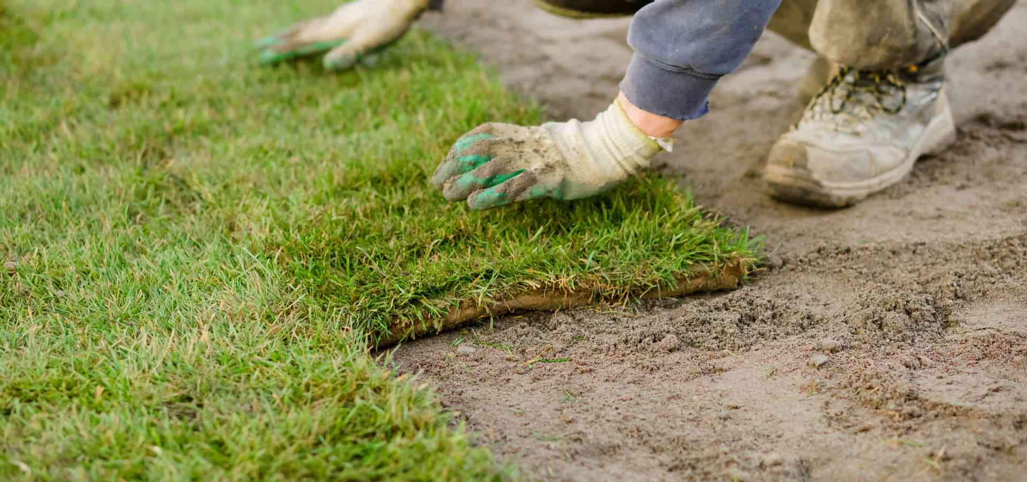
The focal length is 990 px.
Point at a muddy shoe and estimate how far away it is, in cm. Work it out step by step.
Location: (861, 136)
Edge pixels: (769, 189), (944, 87)
Size in the image = √((944 − 769)² + (189 − 87)²) = 203 px
Real size ≈ 21.4 cm
Distance from the camera = focal length × real size / size in the image = 990 × 21.4 / 203 = 104.4 cm
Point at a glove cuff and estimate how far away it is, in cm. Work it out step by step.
Location: (628, 136)
Edge pixels: (604, 112), (650, 158)
Size in the image = √((650 − 604)² + (158 − 112)²) = 65 px
Real size ≈ 5.9 cm
Distance from the camera = focal length × real size / size in the image = 990 × 5.9 / 65 = 89.9 cm
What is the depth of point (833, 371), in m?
0.778
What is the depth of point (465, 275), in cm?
87.0
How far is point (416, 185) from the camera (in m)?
0.997
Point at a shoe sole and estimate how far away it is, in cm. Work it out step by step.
Location: (860, 189)
Edge pixels: (775, 197), (954, 136)
Size in the image = √((954 − 775)² + (197 − 136)²) = 189 px
Real size ≈ 19.5 cm
Distance from the camera = focal length × real size / size in the image = 990 × 19.5 / 189 = 102.1 cm
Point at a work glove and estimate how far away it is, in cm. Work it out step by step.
Location: (544, 159)
Edge pixels: (431, 178), (672, 141)
Size in the image = √((672 − 431)² + (178 − 141)²) = 244 px
Real size ≈ 22.1 cm
Distance from the camera = focal length × real size / size in the image = 990 × 22.1 / 244 = 89.7 cm
